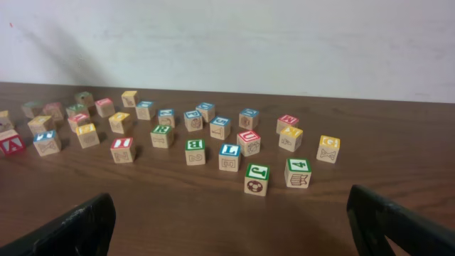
Operator: For a two-finger grasp, how wide is the cube @ x=258, y=171? Roughly is fine.
Robot: About 3 cm
Operator: I'd like the distance from the camera to the cube @ x=258, y=171. Roughly is fine.
Robot: About 31 cm
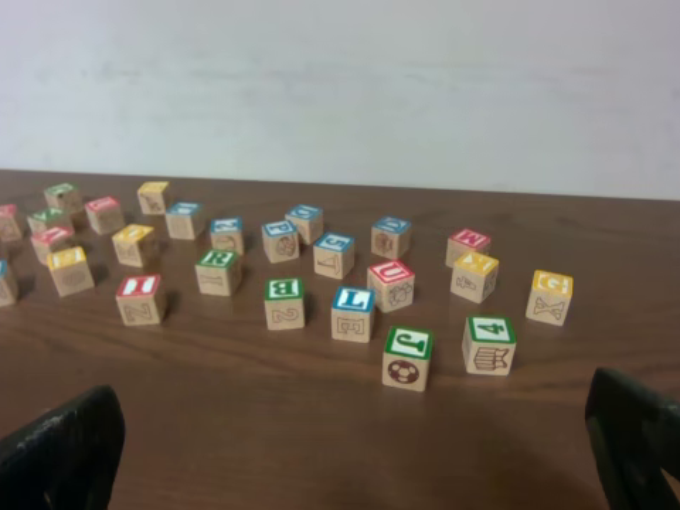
Operator: I'd like the distance from the camera to the cube @ x=408, y=344. Roughly is fine.
Robot: About 31 cm
